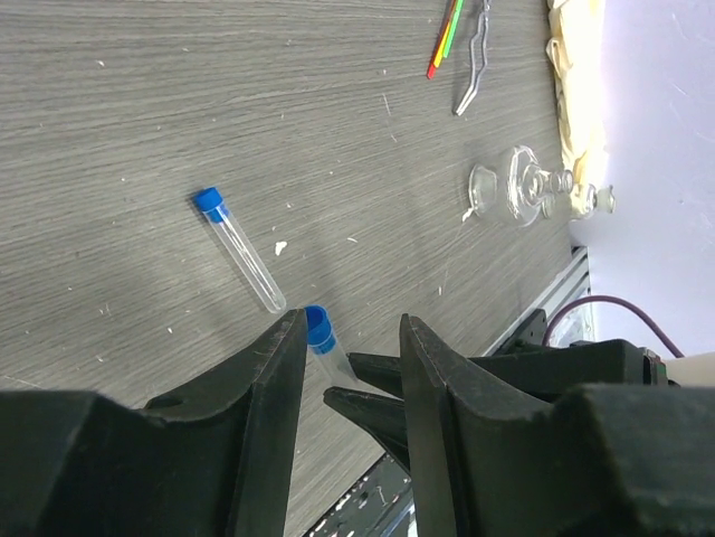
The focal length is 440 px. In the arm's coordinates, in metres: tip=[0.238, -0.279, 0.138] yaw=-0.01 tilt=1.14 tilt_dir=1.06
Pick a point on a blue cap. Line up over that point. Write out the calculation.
Blue cap: at (321, 340)
Spot straight below the gripper: (186, 305)
Offset right in the picture ≈ 0.005 m
Offset up in the picture ≈ -0.009 m
Picture right, in the arm's axes = (cos(yaw), sin(yaw)) = (cos(-0.01), sin(-0.01)) = (1.000, -0.010)
Picture up, in the arm's axes = (-sin(yaw), cos(yaw)) = (0.010, 1.000)
Move = offset right * picture right + offset up * picture up = 0.005 * (1.000, -0.010) + (-0.009) * (0.010, 1.000) = (0.005, -0.009) m
New position = tip + move = (0.238, -0.279) + (0.005, -0.009) = (0.243, -0.288) m
Distance to move = sqrt(0.005^2 + (-0.009)^2) = 0.010 m
Lined up to begin with (within 0.02 m)? 0.010 < 0.02, so yes
